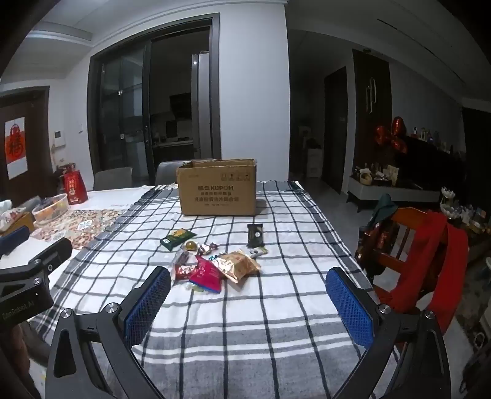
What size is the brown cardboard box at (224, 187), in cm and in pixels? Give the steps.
Physical size ≈ 22.9 cm
Edge pixels: (178, 187), (255, 187)
Size in the image = 255 − 178 = 77 px
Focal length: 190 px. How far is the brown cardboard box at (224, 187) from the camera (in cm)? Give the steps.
Distance = focal length × physical size ÷ size in the image = 190 × 22.9 ÷ 77 = 56.5 cm
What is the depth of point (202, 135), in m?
1.680
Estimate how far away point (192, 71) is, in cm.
146.3
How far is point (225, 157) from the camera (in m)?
1.602
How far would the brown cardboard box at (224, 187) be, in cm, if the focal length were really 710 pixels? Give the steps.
Distance = focal length × physical size ÷ size in the image = 710 × 22.9 ÷ 77 = 211.2 cm
